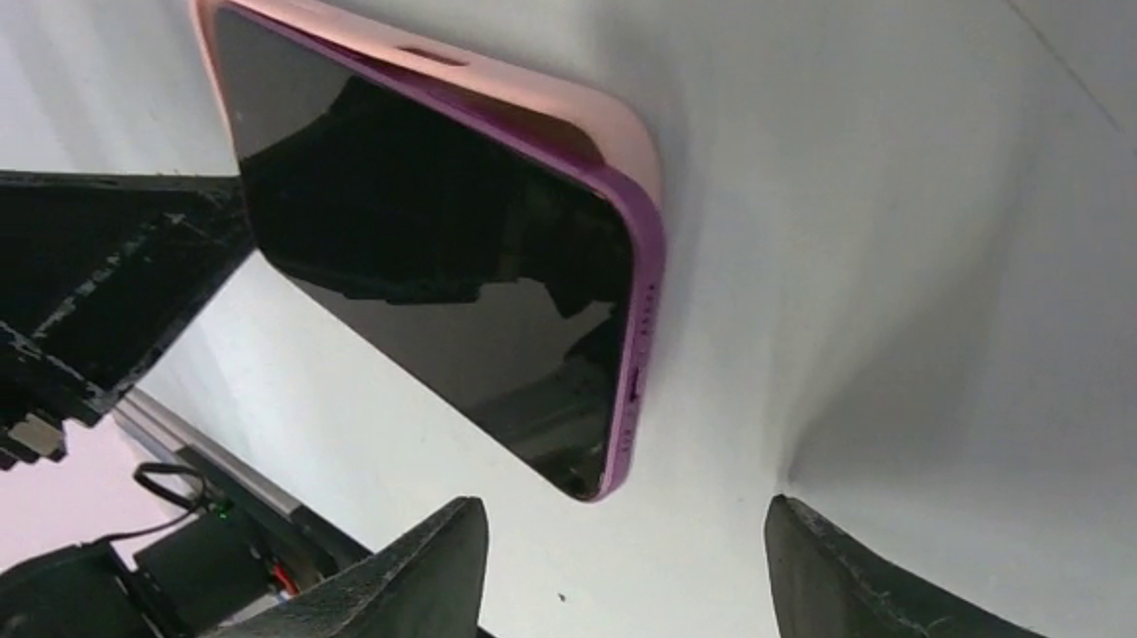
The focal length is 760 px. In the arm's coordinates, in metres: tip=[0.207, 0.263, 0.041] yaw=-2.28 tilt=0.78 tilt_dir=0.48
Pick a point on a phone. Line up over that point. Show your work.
Phone: at (429, 249)
Spot straight below the gripper: (713, 451)
Gap right in the image ≈ -0.070 m
Gap up in the image ≈ 0.032 m
Image right, in the arm's axes = (cos(yaw), sin(yaw)) = (cos(-2.28), sin(-2.28)) = (-0.651, -0.759)
Image up, in the arm's axes = (-sin(yaw), cos(yaw)) = (0.759, -0.651)
Move = gap right × image right + gap up × image up = -0.070 × (-0.651, -0.759) + 0.032 × (0.759, -0.651) = (0.070, 0.032) m
Goal = tip + move = (0.207, 0.263) + (0.070, 0.032) = (0.277, 0.295) m
Length of the move = √(0.070² + 0.032²) = 0.077 m
Already lined up (within 0.02 m)? 0.077 ≥ 0.02, so no
